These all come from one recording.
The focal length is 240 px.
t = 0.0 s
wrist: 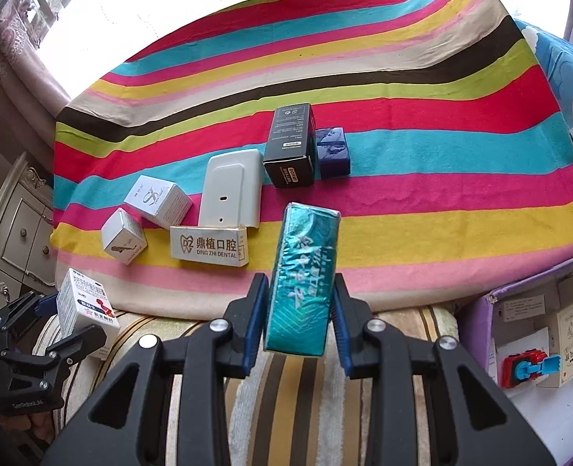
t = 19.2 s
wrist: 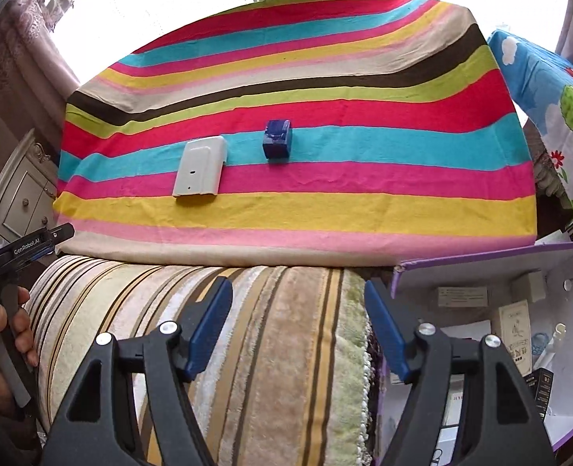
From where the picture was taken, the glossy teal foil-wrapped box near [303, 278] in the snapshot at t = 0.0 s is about 10 cm away.
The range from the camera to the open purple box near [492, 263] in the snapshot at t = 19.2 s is 17 cm.
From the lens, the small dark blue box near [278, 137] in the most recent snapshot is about 26 cm away.
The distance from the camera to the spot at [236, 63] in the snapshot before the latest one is 41 cm.
